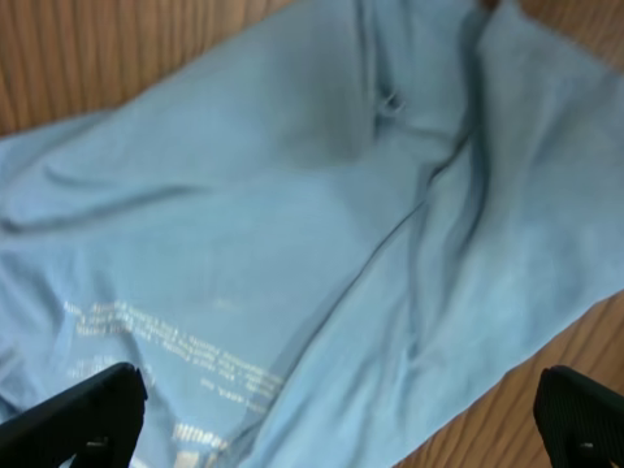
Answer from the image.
[request] How far away does the spot at pixel (547,120) sit from the point where this was shot? A rough figure will do.
[reply] approximately 17 centimetres
[request] camera to the spot at pixel (124,346) longer than camera to the spot at pixel (541,397)? (yes/no)
[reply] yes
[request] Straight-line distance, the spot at pixel (320,99) to the spot at pixel (65,212)? A rough figure will do.
[reply] approximately 17 centimetres
[request] the camera and the spot at pixel (320,99) more than 40 centimetres apart? (yes/no)
[reply] no
[request] How far into the scene is the spot at pixel (65,212), counting from the camera? A rough figure will do.
[reply] approximately 25 centimetres
[request] The spot at pixel (369,239) from the spot at pixel (541,397), distance? A rough figure will do.
[reply] approximately 13 centimetres
[request] depth of the spot at pixel (369,239)
A rough figure will do.
[reply] approximately 22 centimetres
